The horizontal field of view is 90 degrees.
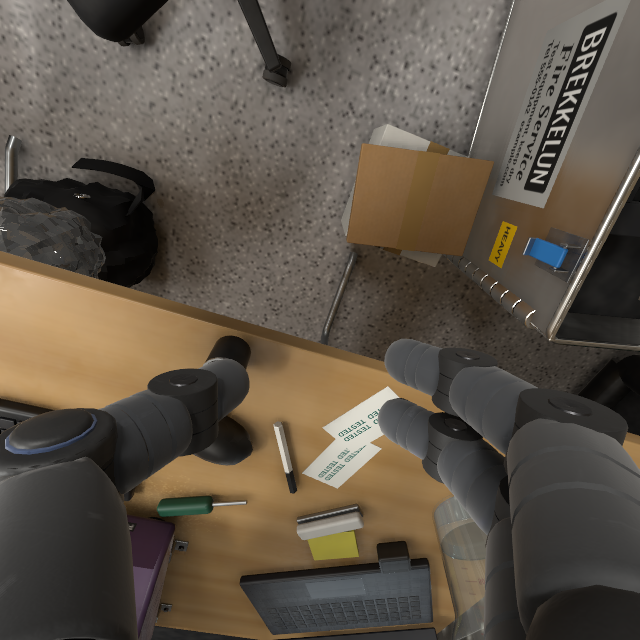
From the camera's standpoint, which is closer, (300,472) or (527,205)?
(300,472)

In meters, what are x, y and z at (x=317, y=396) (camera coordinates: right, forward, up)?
(-0.003, 0.372, -0.090)

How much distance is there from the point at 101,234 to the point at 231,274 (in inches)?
14.90

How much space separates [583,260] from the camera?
0.48 meters

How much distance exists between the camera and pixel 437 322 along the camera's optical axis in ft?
3.79

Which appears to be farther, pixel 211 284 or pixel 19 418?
pixel 211 284

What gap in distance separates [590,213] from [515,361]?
0.90m

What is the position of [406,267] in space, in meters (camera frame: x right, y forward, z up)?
(0.289, 1.058, 0.175)

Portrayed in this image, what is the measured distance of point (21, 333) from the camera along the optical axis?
1.089ft

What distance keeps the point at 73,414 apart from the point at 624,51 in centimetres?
74.1

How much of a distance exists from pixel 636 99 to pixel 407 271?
66.5 cm

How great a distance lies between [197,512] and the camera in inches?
17.65

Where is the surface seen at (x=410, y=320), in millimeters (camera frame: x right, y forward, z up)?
(330, 1153, -2)

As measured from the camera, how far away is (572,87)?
21.23 inches

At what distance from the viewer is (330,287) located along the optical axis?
1092 mm

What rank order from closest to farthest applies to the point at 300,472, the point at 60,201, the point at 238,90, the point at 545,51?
the point at 300,472 → the point at 545,51 → the point at 60,201 → the point at 238,90

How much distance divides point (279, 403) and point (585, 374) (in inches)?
56.28

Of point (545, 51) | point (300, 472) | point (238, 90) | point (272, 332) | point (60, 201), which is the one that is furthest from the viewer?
point (238, 90)

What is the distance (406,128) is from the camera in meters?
0.87

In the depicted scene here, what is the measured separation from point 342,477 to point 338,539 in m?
0.14

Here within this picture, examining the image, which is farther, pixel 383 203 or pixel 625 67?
pixel 383 203

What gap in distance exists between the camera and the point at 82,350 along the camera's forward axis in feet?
1.12

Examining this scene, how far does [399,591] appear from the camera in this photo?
56.7cm
